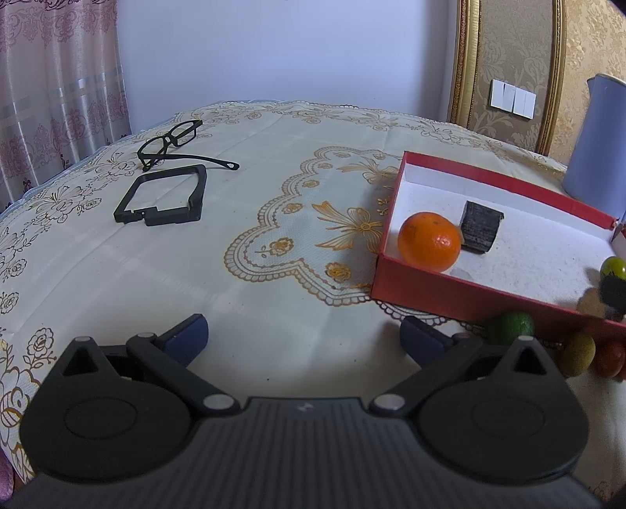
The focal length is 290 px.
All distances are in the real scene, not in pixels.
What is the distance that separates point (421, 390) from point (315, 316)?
9.9 centimetres

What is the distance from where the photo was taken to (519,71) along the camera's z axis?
1.921ft

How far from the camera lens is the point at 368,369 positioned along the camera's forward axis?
0.133 m

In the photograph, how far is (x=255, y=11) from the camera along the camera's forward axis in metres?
0.714

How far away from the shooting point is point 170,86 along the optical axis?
2.937 feet

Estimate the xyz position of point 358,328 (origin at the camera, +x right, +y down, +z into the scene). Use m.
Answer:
(0.029, 0.044, 0.153)

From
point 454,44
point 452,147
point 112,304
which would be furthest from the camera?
point 454,44

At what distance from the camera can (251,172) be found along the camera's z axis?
0.317 meters

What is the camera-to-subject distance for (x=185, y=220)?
0.236 metres

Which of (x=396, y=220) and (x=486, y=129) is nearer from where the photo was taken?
(x=396, y=220)

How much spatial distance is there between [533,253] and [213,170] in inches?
13.67

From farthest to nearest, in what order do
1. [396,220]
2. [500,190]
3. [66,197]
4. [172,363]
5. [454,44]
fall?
[454,44] → [66,197] → [500,190] → [396,220] → [172,363]

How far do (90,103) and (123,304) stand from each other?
112.0 centimetres

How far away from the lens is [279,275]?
186mm

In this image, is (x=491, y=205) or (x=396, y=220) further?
(x=491, y=205)

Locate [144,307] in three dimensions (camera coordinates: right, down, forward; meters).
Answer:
(-0.101, 0.037, 0.160)

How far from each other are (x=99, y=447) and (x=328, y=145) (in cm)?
40.4

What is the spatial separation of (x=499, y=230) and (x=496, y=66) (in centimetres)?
75.3

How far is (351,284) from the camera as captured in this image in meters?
0.180

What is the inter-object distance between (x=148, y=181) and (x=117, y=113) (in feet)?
3.195

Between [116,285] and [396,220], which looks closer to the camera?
[116,285]

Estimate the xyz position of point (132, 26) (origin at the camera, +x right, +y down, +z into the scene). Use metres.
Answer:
(-0.690, -0.881, 0.750)

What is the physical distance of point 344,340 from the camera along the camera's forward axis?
147 millimetres
